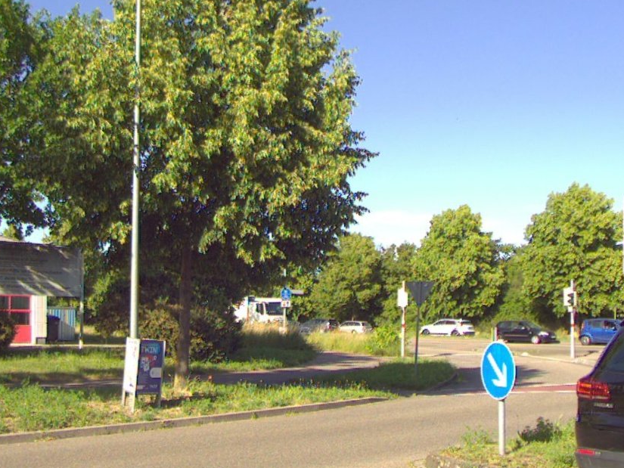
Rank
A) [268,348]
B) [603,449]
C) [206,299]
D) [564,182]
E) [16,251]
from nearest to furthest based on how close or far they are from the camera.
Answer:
[603,449], [16,251], [206,299], [268,348], [564,182]

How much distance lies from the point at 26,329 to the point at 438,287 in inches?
1898

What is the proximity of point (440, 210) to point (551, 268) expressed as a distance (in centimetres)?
1325

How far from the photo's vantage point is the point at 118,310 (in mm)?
22121

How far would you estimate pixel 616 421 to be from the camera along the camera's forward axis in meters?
5.89

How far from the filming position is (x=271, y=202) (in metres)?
12.8

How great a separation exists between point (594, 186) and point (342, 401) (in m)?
57.8

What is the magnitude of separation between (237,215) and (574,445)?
326 inches

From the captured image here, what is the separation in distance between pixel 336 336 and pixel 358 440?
3179 cm

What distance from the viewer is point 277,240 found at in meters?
15.4

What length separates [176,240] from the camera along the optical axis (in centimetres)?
1409

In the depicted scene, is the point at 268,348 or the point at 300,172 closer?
the point at 300,172

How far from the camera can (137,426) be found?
424 inches

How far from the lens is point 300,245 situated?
49.5 ft

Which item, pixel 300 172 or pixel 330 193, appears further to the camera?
pixel 330 193

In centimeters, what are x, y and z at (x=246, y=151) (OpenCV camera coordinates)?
(-112, -131, 1247)

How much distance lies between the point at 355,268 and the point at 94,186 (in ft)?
224

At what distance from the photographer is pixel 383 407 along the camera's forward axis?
13.9 m

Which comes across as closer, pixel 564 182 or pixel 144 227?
pixel 144 227

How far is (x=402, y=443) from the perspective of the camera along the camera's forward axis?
9464 millimetres

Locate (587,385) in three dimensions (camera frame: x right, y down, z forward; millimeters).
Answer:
(2095, 1140, 6111)

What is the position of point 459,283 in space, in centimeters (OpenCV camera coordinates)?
(1352, 457, 7302)

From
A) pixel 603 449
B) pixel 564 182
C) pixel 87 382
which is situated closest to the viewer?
pixel 603 449
